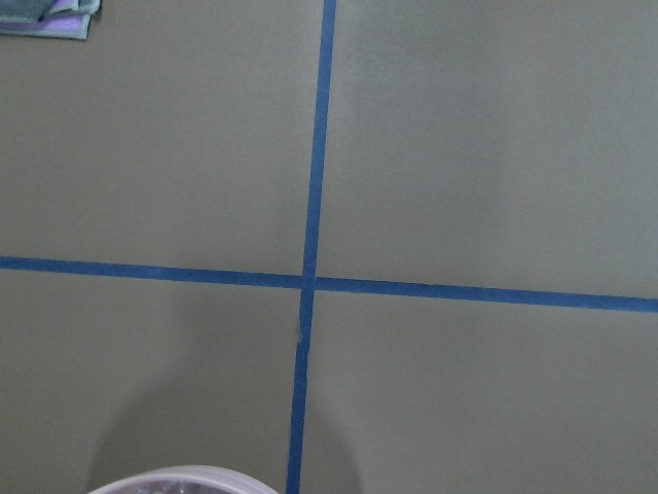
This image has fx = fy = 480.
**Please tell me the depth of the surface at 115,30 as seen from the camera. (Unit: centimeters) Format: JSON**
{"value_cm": 39.5}

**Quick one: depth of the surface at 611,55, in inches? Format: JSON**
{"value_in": 14.5}

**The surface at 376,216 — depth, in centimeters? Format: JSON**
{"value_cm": 36.6}

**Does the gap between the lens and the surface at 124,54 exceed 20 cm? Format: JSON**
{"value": true}

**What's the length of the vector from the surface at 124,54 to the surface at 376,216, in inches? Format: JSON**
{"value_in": 9.8}

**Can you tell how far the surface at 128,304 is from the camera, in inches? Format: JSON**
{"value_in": 14.5}

